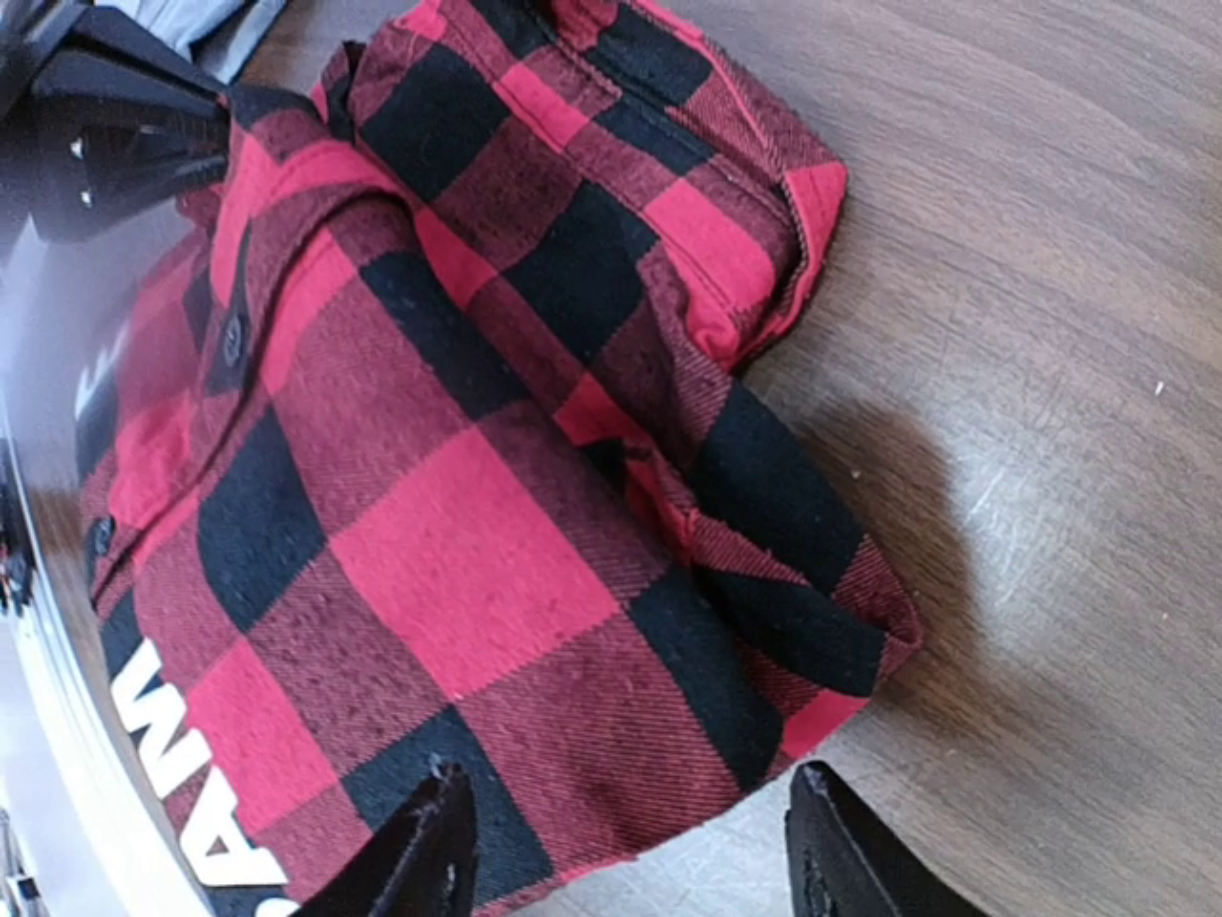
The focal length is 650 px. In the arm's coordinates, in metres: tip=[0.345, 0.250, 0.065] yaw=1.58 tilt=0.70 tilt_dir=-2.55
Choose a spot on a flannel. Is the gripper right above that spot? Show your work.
Flannel: pixel (443, 491)
Where the gripper would land: (651, 786)
Gap right in the picture ≈ -0.034 m
Gap up in the picture ≈ 0.051 m
Picture right, in the arm's axes = (cos(yaw), sin(yaw)) = (cos(1.58), sin(1.58)) = (-0.009, 1.000)
Picture up, in the arm's axes = (-sin(yaw), cos(yaw)) = (-1.000, -0.009)
Move = gap right · picture right + gap up · picture up = -0.034 · (-0.009, 1.000) + 0.051 · (-1.000, -0.009) = (-0.051, -0.034) m
Target = tip + move = (0.345, 0.250) + (-0.051, -0.034) = (0.294, 0.216) m
Length of the move = √((-0.051)² + (-0.034)²) = 0.061 m
Lined up (within 0.02 m)? 0.061 ≥ 0.02, so no
